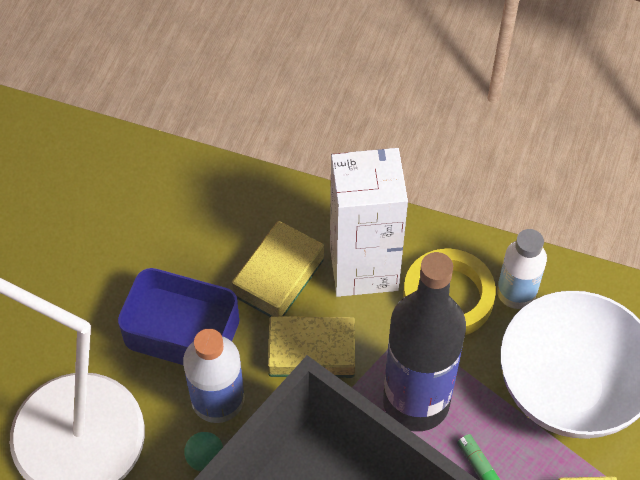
the bowl at (574,364) distance from viewpoint = 1.47 m
the spot at (176,165) minus the bottle at (214,377) depth = 0.27 m
lens-to-tray at (174,313) distance = 1.50 m
